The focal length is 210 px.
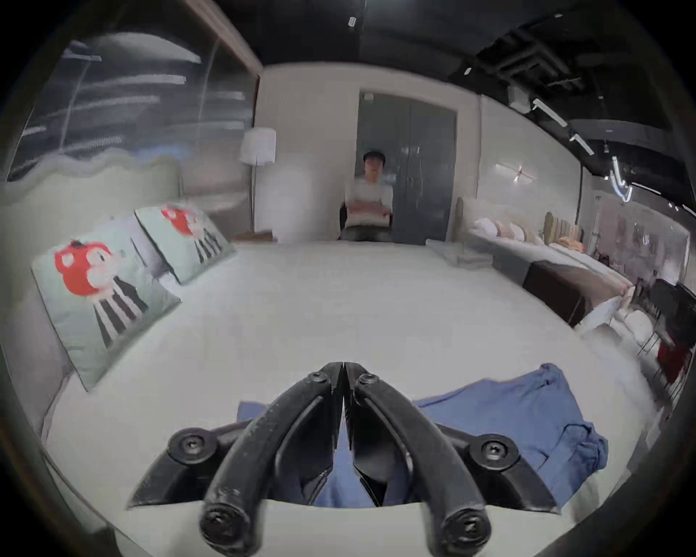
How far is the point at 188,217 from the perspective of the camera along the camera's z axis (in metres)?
0.72

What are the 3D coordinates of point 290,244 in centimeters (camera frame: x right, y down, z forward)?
(-33.5, -19.1, 113.8)

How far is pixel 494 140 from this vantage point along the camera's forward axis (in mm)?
2219

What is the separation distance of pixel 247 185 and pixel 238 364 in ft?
8.06

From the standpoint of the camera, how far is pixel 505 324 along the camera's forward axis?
1.686 ft

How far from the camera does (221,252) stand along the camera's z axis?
84.7cm

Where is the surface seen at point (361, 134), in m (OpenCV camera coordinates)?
(0.159, -1.828, 2.219)

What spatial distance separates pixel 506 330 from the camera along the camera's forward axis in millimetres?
484

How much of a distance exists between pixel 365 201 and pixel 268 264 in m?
1.13

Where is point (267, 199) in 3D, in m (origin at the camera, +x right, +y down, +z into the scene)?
(-1.045, -1.011, 2.407)

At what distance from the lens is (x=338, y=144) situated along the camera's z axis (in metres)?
2.25

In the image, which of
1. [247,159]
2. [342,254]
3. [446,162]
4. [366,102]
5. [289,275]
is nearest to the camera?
[289,275]

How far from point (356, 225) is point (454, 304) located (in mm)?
1130

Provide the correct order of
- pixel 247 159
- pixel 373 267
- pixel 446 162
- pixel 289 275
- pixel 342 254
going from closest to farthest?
pixel 289 275, pixel 373 267, pixel 342 254, pixel 247 159, pixel 446 162

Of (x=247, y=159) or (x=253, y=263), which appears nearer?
(x=253, y=263)

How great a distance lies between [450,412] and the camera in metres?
0.27

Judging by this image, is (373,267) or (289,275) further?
(373,267)

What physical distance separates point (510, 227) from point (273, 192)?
3307 millimetres

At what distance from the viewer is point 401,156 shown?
2.37 m

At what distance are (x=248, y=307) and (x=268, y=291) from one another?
4.08 inches

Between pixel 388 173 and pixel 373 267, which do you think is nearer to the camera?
pixel 373 267

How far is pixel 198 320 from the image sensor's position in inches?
17.76

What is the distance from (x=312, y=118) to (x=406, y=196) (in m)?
1.63
